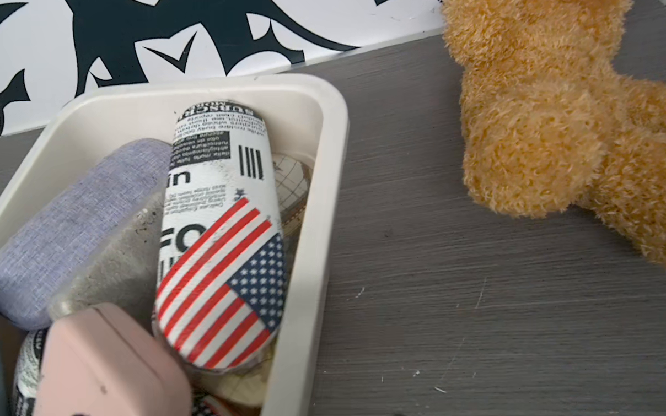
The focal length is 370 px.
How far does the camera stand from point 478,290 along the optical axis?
336 millimetres

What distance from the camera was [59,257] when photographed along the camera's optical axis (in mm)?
187

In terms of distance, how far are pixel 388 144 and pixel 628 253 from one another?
20.7 cm

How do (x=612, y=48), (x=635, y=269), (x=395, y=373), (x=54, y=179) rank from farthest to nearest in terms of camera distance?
(x=612, y=48)
(x=635, y=269)
(x=395, y=373)
(x=54, y=179)

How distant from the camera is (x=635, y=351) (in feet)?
1.00

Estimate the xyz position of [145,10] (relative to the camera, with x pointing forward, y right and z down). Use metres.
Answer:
(0.460, -0.251, -0.249)

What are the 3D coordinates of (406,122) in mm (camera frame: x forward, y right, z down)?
(445, 74, -88)

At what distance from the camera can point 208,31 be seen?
0.49m

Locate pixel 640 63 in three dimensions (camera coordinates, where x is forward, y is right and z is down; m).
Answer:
(0.445, 0.284, -0.129)

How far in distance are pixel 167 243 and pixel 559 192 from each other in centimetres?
21.2

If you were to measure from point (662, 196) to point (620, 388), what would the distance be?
0.12m

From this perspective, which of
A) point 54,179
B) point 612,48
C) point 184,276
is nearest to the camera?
point 184,276

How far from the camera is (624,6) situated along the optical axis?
367 mm

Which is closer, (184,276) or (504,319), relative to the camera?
(184,276)

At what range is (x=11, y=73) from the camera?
0.49 meters

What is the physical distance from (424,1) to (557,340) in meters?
0.39

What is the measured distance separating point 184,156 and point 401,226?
0.23 m

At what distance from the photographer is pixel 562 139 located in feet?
0.73

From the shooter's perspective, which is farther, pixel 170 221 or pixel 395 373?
pixel 395 373

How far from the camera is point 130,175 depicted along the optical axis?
22.6 centimetres

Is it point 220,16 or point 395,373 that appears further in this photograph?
point 220,16

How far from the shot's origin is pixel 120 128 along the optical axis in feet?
0.84

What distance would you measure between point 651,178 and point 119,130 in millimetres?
363
